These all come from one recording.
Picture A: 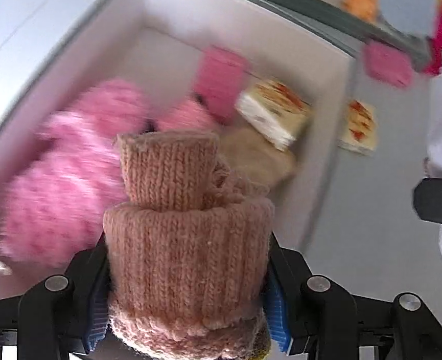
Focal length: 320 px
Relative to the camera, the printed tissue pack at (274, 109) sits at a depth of 0.250 m.
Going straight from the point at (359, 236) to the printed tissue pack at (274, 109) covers 0.151 m.
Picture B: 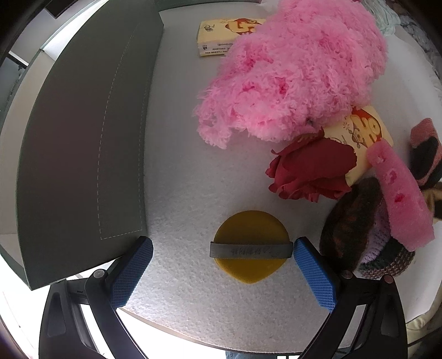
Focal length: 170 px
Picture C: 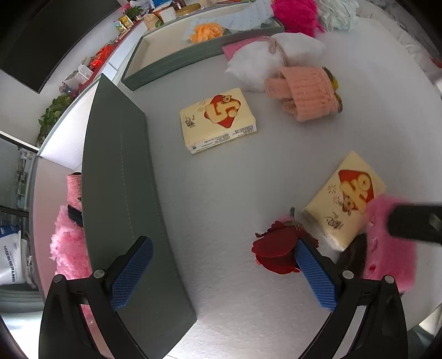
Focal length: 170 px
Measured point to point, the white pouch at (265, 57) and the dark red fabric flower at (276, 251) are 0.178 m apart.
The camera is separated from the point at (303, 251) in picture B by 0.092 m.
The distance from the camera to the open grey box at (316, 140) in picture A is 0.246 m.
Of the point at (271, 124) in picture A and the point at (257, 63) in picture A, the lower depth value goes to the point at (271, 124) in picture A.
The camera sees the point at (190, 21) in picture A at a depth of 0.271 m.
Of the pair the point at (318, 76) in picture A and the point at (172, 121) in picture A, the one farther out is the point at (318, 76) in picture A.
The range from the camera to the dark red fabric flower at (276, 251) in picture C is 0.102 m.
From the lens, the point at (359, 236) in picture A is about 0.287 m away.
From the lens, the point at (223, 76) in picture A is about 0.280 m away.
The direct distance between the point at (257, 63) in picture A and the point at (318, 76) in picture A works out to 0.062 m.
